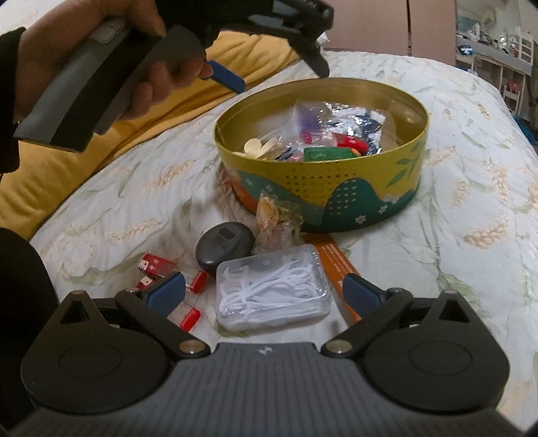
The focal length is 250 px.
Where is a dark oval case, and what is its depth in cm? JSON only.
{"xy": [225, 244], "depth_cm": 22.4}
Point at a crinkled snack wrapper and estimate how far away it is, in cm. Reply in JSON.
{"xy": [274, 222], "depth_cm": 20.1}
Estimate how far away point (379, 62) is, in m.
0.63
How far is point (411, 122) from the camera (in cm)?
27.8
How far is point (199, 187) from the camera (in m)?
0.31
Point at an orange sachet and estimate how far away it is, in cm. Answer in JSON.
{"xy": [336, 261], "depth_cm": 20.2}
